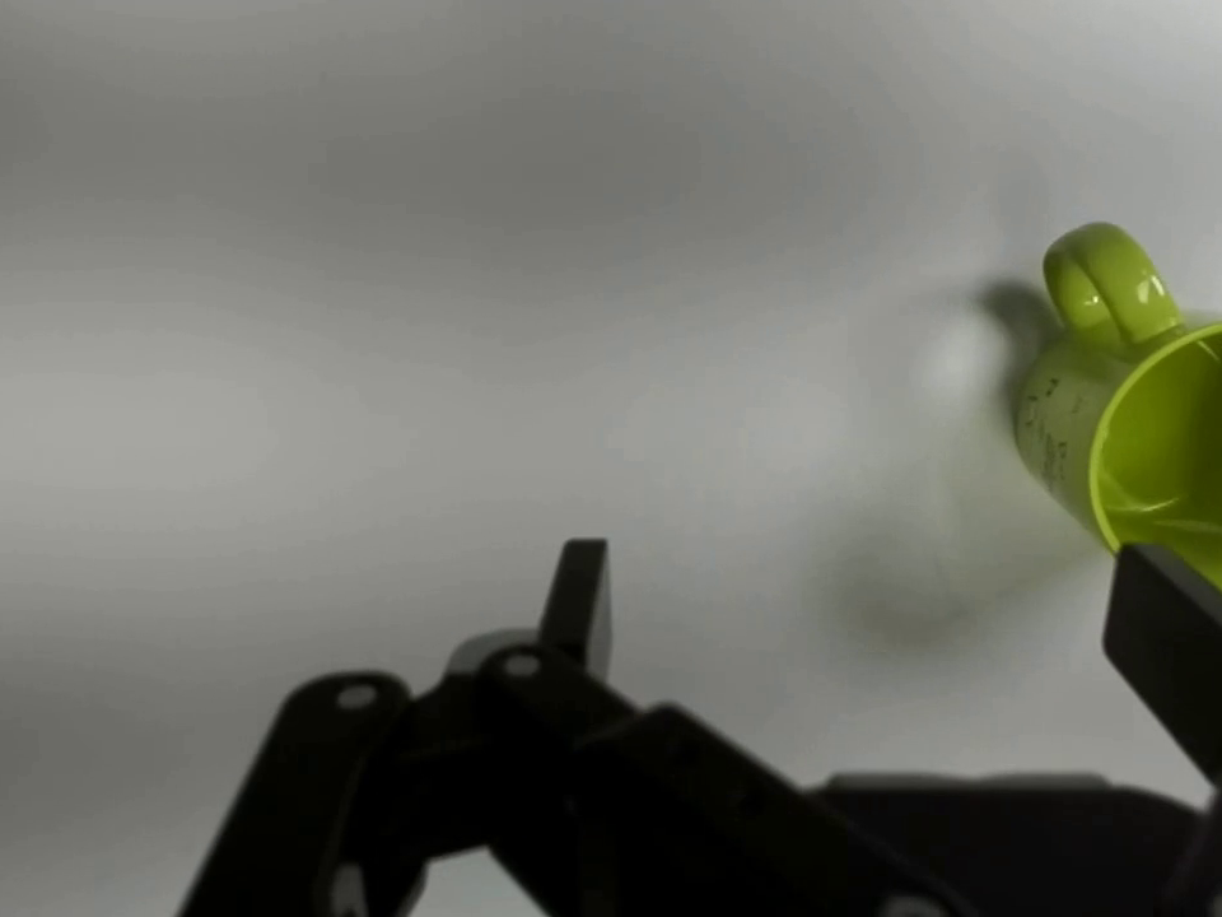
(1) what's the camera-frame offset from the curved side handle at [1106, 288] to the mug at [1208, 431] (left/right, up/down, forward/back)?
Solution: right: 0.058 meters, down: 0.041 meters, forward: 0.050 meters
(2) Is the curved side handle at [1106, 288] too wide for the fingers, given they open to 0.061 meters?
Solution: no
